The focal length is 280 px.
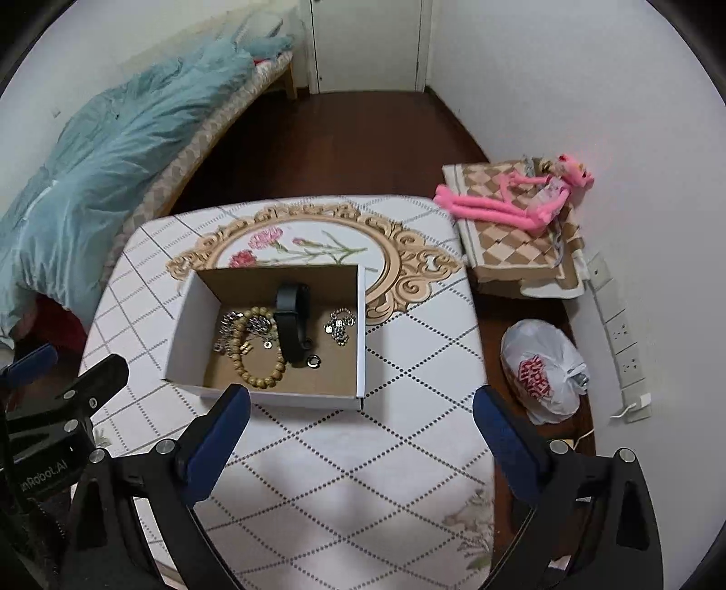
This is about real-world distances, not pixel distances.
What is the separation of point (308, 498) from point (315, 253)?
0.918 feet

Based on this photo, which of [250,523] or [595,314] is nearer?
[250,523]

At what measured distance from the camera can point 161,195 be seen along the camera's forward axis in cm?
49.0

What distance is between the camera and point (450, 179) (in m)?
0.804

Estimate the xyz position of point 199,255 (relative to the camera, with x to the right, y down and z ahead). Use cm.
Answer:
(-23.4, -7.7, 35.4)

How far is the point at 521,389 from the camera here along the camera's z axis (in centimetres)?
57.6

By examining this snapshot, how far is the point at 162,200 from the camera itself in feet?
1.620

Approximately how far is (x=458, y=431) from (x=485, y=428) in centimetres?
16.9

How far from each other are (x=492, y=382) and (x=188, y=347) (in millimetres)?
719

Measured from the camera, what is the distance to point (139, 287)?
1.086ft

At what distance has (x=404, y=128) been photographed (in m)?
1.388

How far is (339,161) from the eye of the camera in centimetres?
120.3

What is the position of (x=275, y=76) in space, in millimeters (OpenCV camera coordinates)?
(-482, -1302, 1115)

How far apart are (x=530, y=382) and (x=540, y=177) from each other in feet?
1.904

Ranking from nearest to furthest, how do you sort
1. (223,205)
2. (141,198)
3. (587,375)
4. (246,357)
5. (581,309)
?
(246,357) < (141,198) < (587,375) < (581,309) < (223,205)

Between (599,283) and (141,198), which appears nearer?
(141,198)

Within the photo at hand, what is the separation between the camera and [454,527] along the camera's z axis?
195mm
